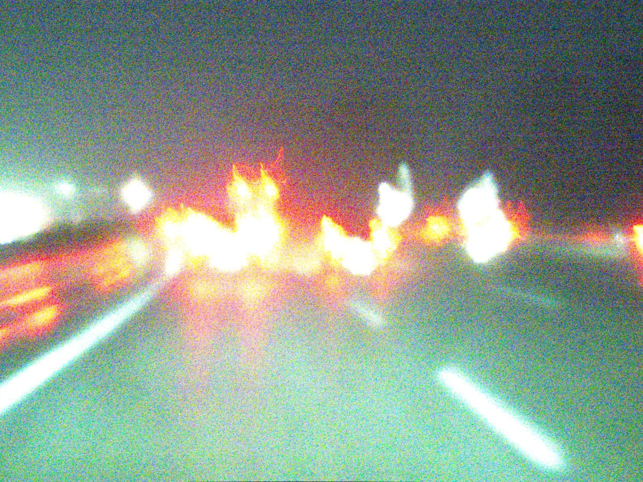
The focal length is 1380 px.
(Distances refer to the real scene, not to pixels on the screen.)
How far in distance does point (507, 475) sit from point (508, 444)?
1217mm

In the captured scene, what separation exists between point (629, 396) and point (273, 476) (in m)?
4.70

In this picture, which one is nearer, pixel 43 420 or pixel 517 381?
pixel 43 420

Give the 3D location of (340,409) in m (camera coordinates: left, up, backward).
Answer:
(-0.15, -1.31, -10.77)

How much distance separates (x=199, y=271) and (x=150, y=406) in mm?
21884

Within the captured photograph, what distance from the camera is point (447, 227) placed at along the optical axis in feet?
259

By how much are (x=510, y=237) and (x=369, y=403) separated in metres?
59.8

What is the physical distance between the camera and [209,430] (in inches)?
377

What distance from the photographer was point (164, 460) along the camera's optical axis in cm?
851

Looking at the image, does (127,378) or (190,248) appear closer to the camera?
(127,378)

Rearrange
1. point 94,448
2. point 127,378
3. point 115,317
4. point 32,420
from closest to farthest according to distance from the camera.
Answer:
point 94,448
point 32,420
point 127,378
point 115,317

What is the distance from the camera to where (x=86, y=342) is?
16.4 meters

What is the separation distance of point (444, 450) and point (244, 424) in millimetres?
1713

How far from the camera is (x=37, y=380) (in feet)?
40.9

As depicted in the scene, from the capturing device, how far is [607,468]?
824 centimetres

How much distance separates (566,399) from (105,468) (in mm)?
4716

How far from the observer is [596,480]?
8.01 m

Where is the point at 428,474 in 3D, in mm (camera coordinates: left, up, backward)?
(-633, -1383, -8208)

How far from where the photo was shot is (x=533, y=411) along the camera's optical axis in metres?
10.2

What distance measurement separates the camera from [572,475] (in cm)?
829

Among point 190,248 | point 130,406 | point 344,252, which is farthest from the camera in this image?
point 344,252

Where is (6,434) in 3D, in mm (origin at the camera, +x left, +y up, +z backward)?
(2159, -1318, -9407)

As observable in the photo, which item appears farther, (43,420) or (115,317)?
(115,317)
